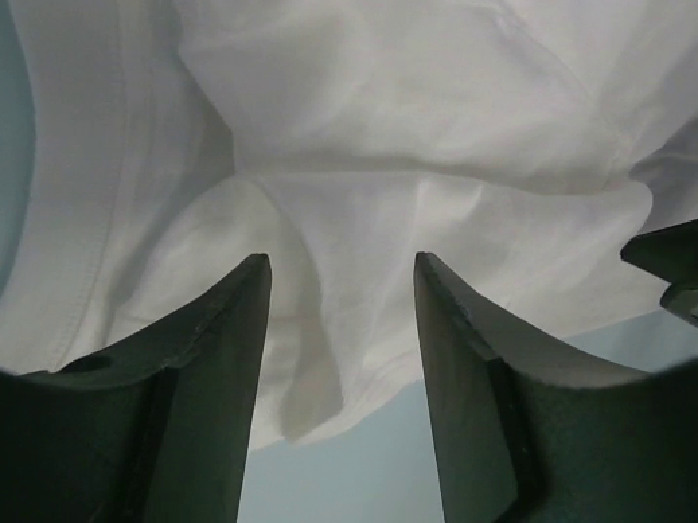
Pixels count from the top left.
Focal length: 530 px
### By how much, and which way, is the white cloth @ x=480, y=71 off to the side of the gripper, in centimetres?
The left-right offset of the white cloth @ x=480, y=71 with respect to the end effector is 4.8 centimetres to the right.

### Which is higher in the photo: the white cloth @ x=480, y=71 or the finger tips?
In the photo, the white cloth @ x=480, y=71 appears higher than the finger tips.

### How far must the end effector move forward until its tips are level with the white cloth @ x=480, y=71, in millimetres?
Along where the gripper points, the separation between its tips and the white cloth @ x=480, y=71 is 66 millimetres.

